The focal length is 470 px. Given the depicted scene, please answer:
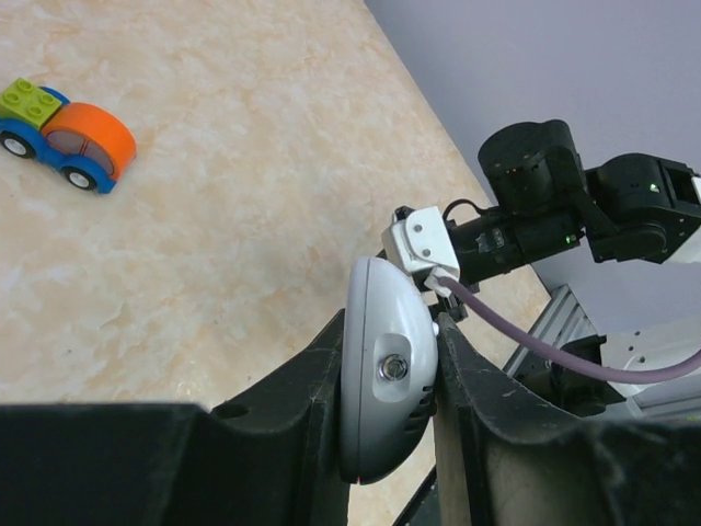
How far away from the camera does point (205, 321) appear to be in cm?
44.2

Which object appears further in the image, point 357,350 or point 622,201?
point 622,201

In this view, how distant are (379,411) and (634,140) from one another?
80.5cm

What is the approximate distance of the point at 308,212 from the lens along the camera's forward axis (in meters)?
0.57

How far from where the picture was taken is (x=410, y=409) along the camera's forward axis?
3.55 inches

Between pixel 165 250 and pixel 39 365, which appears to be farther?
pixel 165 250

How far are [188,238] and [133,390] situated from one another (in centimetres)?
14.9

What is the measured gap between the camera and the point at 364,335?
9.2 cm

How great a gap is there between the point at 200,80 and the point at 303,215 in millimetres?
191

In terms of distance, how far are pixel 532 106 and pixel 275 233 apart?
54.0 centimetres

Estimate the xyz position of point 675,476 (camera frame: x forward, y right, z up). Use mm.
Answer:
(30, 22, -14)

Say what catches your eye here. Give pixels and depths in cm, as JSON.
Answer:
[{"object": "toy car", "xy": [62, 134], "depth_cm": 39.0}, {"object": "remote control", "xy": [386, 384], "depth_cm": 9.0}]

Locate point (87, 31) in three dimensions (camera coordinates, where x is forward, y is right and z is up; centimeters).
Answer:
(49.1, -26.1, 23.1)

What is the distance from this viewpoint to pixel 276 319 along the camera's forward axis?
487mm

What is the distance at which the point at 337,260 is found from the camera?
569 millimetres

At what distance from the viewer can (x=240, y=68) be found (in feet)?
1.97

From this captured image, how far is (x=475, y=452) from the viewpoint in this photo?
0.07 metres
